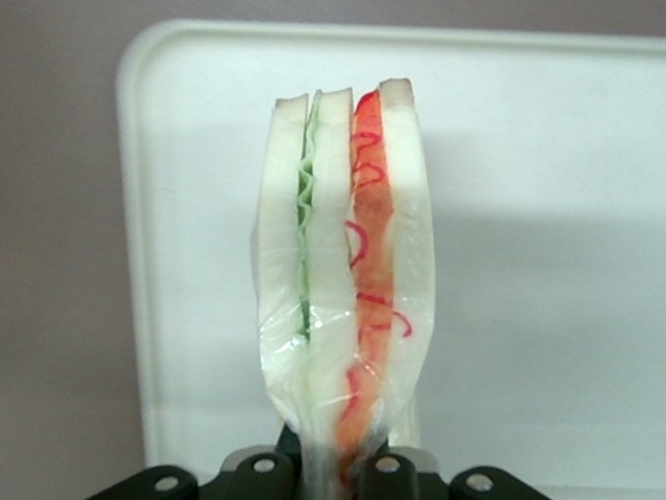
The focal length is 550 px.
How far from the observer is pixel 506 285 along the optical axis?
0.285m

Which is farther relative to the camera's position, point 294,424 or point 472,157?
point 472,157

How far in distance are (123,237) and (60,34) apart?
0.103 meters

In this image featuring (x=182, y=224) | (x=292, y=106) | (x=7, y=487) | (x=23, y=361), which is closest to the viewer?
(x=292, y=106)

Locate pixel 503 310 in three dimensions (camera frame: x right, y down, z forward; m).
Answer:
(0.092, 0.033, 0.289)

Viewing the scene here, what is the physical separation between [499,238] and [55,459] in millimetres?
287

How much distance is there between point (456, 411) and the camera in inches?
12.04

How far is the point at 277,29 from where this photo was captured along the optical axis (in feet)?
0.870

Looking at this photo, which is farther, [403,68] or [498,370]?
[498,370]

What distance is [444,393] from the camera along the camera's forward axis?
304 mm

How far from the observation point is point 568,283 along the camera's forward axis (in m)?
0.282

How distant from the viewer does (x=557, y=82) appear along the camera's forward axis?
0.258 metres

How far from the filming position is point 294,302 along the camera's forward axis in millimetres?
139

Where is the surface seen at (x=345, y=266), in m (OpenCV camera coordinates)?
(0.003, 0.004, 0.141)

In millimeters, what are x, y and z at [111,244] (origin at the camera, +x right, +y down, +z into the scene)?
(-117, -3, 302)

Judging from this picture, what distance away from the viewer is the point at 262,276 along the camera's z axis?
142mm

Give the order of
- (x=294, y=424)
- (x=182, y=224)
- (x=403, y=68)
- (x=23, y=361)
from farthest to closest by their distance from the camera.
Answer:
1. (x=23, y=361)
2. (x=182, y=224)
3. (x=403, y=68)
4. (x=294, y=424)

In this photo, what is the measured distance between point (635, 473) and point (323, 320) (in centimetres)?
27.2

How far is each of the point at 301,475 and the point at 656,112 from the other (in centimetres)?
24.3

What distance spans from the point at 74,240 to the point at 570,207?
0.854 ft

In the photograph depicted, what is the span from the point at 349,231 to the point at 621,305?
0.206 m

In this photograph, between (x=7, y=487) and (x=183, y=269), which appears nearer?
(x=183, y=269)

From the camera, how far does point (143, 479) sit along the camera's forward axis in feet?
0.372
